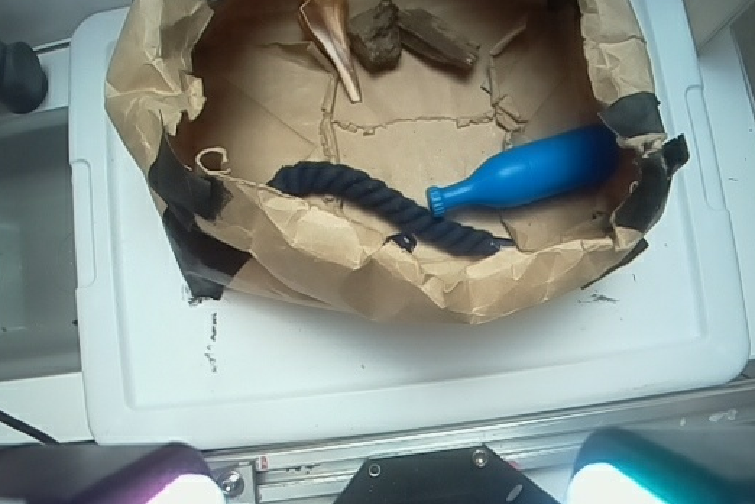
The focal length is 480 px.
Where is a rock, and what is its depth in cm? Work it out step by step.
Location: (373, 28)
Opposite edges: (372, 8), (376, 70)
Size in the image = sqrt((376 - 372)^2 + (70 - 8)^2) = 62 px
Physical size: about 3.8 cm
Distance from the camera = focal length * physical size / size in the image = 480 * 3.8 / 62 = 29.4 cm
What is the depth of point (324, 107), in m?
0.298
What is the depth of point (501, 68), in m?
0.298
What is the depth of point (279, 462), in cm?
29.6
